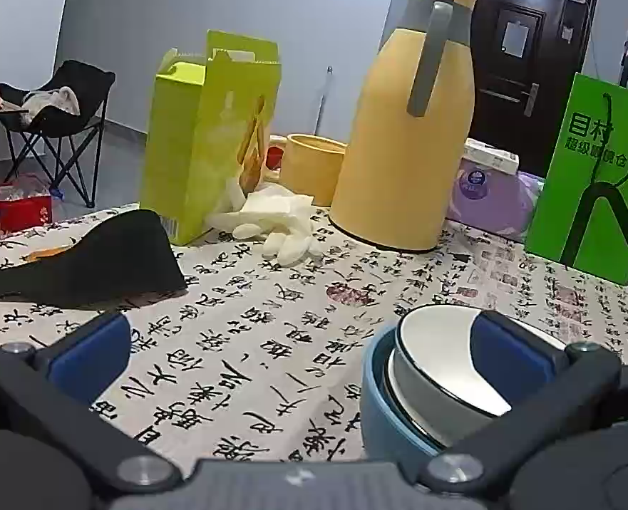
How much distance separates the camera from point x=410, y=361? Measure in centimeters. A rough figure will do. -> Its depth is about 24cm.
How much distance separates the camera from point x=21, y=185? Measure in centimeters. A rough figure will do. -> Its depth is about 208cm.
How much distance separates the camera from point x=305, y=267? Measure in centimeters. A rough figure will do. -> Its depth is about 54cm.
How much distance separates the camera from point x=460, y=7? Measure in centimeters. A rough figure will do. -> Its depth is about 57cm.
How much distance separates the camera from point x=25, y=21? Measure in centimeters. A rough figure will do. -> Its depth is about 227cm.
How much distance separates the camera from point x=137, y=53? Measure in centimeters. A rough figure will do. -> Its depth is about 354cm.
